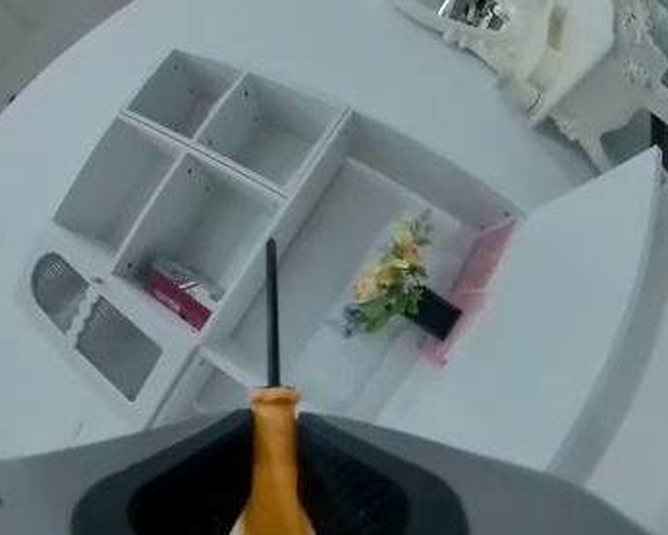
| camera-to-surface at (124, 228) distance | 89.1 centimeters. |
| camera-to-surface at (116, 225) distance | 89.0 centimeters. |
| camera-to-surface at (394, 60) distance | 100.2 centimeters. |
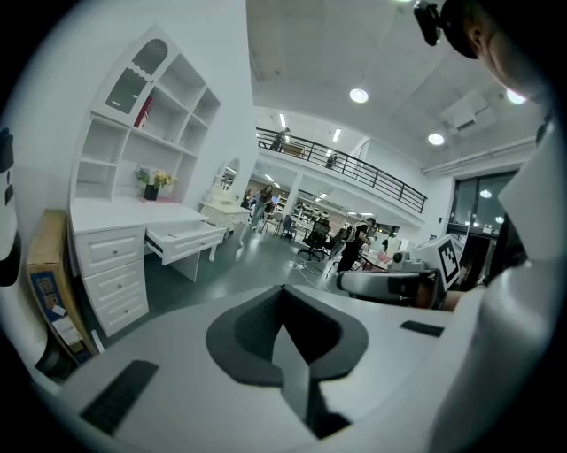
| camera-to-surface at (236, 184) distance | 252.6 centimeters. |
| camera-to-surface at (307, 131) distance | 546.5 centimeters. |
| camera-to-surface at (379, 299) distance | 13.1 centimeters. |
